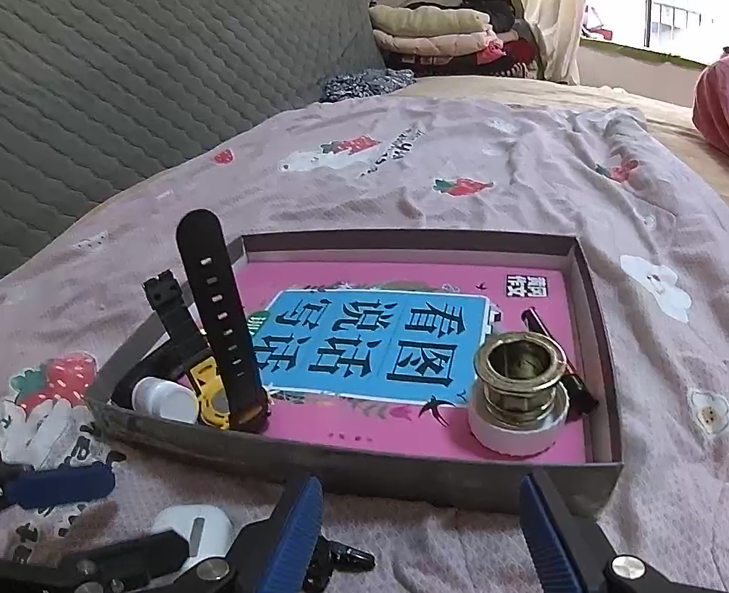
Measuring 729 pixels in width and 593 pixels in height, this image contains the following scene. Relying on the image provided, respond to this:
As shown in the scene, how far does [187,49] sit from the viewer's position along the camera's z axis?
885 mm

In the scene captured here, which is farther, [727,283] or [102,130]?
[102,130]

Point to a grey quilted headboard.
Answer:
(67, 77)

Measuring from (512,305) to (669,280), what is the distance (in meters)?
0.168

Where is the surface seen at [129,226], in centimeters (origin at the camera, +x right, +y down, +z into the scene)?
(-33.1, -10.8, 56.1)

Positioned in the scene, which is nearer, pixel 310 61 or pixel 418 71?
pixel 310 61

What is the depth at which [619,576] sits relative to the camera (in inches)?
2.28

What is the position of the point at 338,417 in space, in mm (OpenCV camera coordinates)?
(-15, 65, 235)

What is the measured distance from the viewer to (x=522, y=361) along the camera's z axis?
20.8 centimetres

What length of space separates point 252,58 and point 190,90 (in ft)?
0.869

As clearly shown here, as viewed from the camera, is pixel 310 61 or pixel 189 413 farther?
pixel 310 61

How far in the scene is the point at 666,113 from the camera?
1.061 m

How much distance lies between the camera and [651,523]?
145mm

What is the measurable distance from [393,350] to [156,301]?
0.149 metres

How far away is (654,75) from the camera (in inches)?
82.76

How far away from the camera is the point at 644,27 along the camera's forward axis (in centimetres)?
239.8

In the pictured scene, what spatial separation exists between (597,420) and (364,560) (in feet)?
0.425

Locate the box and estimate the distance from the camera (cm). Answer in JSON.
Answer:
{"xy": [414, 476], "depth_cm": 17.5}

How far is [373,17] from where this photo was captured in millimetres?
1694
